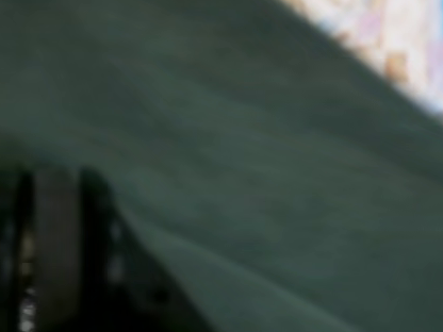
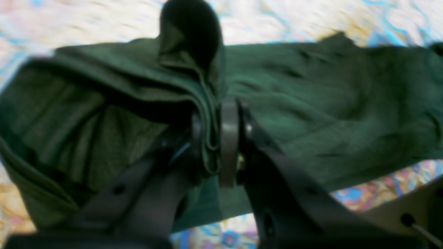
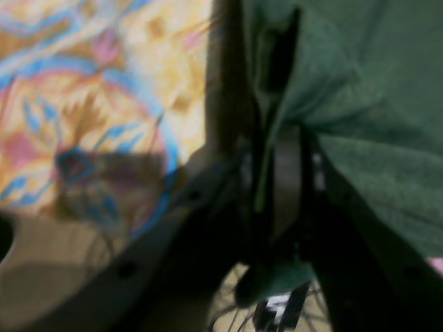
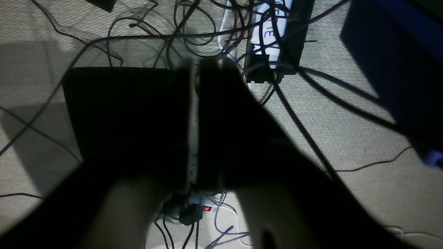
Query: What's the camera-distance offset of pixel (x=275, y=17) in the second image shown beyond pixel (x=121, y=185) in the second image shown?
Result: 16.3 cm
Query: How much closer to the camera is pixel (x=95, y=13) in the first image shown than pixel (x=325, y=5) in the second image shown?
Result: 11.9 cm
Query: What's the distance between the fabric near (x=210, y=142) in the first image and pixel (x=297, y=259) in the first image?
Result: 3.9 cm
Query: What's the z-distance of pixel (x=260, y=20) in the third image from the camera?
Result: 12.9 cm
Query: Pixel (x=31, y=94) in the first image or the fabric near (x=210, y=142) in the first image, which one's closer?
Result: Pixel (x=31, y=94) in the first image
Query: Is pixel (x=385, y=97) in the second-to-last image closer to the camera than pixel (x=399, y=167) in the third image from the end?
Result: Yes
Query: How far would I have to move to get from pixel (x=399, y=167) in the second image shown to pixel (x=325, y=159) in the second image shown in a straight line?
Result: 10.3 cm
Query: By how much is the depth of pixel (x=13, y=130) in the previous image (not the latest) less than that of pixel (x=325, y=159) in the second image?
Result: 4.5 cm
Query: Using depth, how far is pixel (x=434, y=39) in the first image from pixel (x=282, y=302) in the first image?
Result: 8.7 cm
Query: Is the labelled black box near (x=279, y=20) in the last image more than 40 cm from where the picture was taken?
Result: Yes
